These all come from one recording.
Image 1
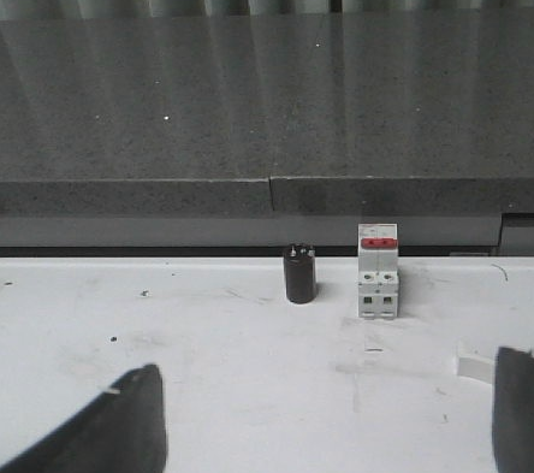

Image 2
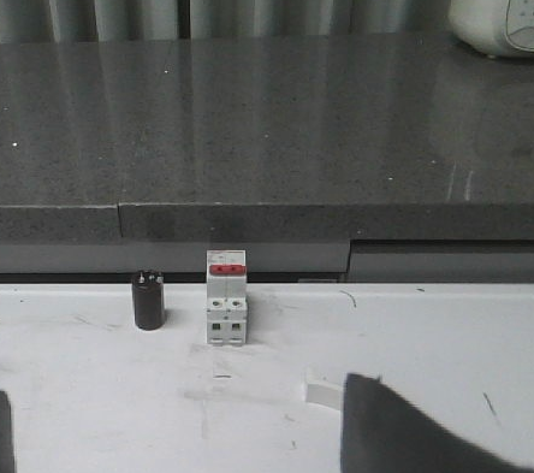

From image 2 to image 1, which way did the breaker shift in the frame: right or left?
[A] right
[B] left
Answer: A
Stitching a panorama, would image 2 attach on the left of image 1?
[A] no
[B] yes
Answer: A
